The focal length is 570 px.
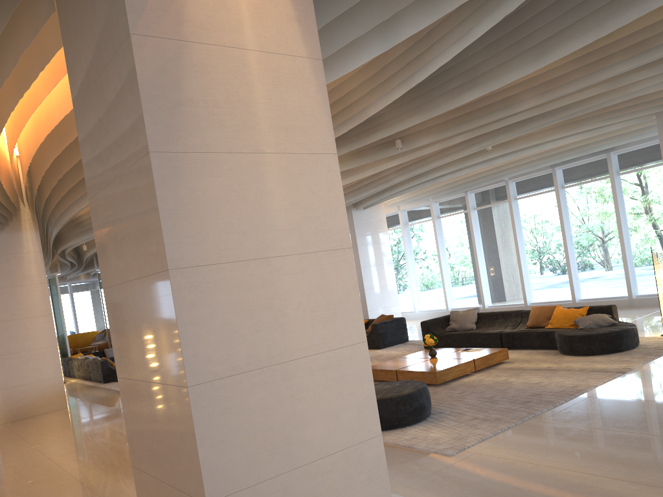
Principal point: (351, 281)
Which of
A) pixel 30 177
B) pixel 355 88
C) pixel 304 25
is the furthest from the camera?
pixel 30 177

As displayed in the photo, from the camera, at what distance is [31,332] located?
36.3ft

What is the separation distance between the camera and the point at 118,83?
3226 millimetres

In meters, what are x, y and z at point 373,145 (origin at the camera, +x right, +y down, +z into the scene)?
(0.35, -2.15, 9.08)

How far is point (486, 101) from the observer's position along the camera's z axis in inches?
302

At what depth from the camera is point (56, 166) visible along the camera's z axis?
837 cm

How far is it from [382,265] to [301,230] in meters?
13.3

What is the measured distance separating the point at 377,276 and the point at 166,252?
13675 millimetres

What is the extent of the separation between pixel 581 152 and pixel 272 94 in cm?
1079

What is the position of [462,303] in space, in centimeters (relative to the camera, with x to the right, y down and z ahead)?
(329, 64, 1698)

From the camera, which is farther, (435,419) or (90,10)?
(435,419)

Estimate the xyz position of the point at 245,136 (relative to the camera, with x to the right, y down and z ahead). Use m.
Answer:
(-0.62, -0.85, 3.36)

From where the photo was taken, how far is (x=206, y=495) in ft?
9.92

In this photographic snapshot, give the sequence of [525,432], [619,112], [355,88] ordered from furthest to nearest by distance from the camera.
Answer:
[619,112]
[355,88]
[525,432]

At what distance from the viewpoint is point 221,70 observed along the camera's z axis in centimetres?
331

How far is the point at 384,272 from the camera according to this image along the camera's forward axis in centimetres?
1677

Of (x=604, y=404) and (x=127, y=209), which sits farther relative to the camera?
(x=604, y=404)

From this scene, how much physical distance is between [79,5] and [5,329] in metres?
9.06

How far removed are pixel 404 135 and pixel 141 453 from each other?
6402 mm

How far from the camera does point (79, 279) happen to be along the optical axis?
1073 inches

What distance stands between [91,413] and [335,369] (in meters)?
8.18

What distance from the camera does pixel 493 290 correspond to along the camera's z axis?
16078 millimetres
